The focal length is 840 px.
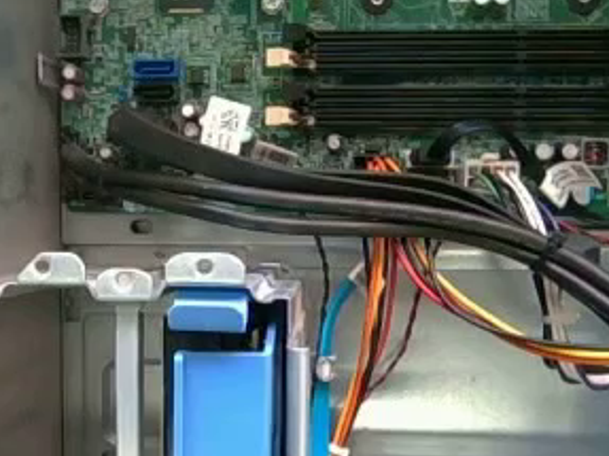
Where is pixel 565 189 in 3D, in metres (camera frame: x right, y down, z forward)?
(0.093, -0.013, 0.308)

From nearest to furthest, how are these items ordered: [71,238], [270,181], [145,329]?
[145,329]
[270,181]
[71,238]

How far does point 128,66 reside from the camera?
322 mm

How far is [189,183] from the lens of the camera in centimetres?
25.4

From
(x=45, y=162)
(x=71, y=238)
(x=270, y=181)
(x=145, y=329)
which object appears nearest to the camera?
(x=145, y=329)

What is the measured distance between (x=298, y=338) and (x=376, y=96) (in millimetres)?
139

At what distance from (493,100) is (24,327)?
188mm

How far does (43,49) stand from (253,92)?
79mm

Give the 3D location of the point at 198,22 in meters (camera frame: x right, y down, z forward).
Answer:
(-0.040, -0.077, 0.323)

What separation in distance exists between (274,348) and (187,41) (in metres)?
0.168

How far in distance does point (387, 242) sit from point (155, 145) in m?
0.078

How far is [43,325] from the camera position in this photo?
0.311m

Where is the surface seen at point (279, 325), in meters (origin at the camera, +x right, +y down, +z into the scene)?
(-0.006, 0.023, 0.195)

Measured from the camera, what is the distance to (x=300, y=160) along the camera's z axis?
31.8cm

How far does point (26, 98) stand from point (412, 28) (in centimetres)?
14.3

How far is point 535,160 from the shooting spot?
30.9 centimetres

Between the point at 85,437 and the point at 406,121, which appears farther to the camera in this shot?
the point at 85,437

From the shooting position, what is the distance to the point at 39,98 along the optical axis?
305mm

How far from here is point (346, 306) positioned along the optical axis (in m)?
0.300

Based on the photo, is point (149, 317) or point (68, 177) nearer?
point (149, 317)

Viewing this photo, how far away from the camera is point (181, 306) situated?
17.6 centimetres

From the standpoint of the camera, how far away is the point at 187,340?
0.184m

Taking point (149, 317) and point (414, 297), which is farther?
point (414, 297)
